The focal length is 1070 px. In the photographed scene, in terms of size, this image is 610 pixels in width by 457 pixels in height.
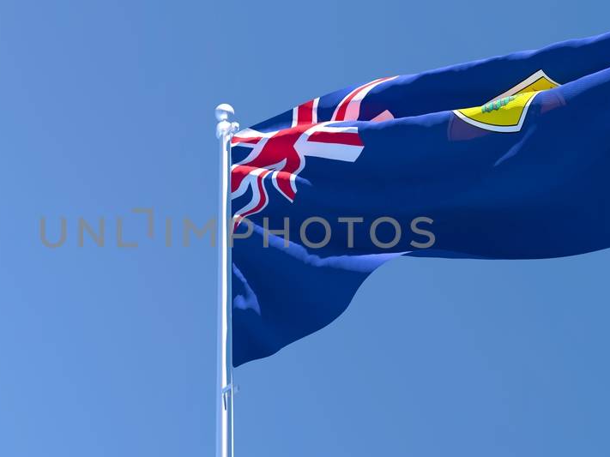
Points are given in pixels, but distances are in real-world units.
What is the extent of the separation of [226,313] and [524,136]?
2.61 meters

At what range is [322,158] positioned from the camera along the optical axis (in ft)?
28.9

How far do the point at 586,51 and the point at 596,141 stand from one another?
2.31 feet

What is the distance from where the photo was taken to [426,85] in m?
8.88

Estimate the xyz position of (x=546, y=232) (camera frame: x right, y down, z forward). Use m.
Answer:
(1.85, 0.03, 8.37)

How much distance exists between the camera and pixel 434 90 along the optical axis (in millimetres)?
8870

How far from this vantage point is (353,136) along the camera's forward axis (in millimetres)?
8771

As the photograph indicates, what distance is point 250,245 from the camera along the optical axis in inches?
349

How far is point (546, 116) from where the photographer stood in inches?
319

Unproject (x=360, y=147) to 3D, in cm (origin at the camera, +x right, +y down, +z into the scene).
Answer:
(45, -65, 874)

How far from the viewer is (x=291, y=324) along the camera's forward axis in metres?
8.70

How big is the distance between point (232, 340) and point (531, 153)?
2703mm

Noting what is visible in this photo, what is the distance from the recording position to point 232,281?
861 cm

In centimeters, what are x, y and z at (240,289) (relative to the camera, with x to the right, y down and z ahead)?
(-53, 50, 881)

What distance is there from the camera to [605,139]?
8.03 metres

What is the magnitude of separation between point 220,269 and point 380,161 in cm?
162

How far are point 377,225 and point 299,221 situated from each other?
64cm

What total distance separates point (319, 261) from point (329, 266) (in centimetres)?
8
